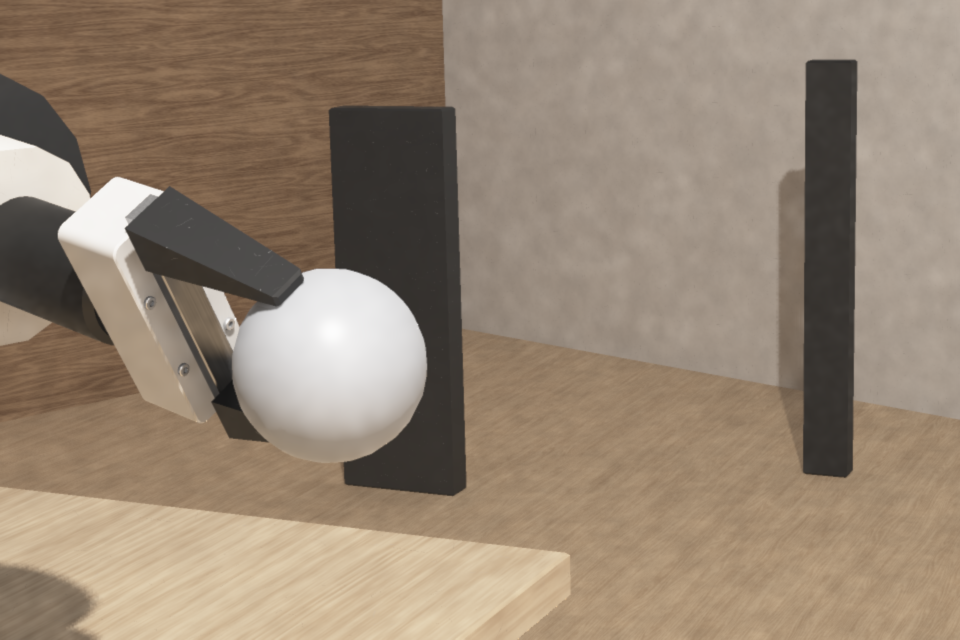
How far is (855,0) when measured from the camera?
3943 mm

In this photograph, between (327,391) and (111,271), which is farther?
(111,271)

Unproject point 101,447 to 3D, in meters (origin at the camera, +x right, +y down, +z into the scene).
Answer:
(-0.778, 0.262, 3.882)

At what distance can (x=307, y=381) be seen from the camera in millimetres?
617

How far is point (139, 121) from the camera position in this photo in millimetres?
4267

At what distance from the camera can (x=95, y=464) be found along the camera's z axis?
375.2 centimetres

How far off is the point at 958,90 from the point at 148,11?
5.846ft

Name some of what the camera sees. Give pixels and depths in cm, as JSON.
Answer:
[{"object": "ball", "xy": [330, 367], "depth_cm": 61.6}]

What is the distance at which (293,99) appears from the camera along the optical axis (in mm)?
4562

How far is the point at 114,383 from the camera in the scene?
4.307m

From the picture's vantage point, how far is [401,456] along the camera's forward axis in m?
3.492

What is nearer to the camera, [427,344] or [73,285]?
[73,285]

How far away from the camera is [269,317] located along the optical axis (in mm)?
627

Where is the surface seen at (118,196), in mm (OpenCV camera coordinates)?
(-129, -44, 675)

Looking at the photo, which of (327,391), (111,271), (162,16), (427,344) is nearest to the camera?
(327,391)

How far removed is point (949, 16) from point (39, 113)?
10.584 feet

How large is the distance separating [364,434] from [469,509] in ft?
9.090

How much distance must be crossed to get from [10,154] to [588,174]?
3876 mm
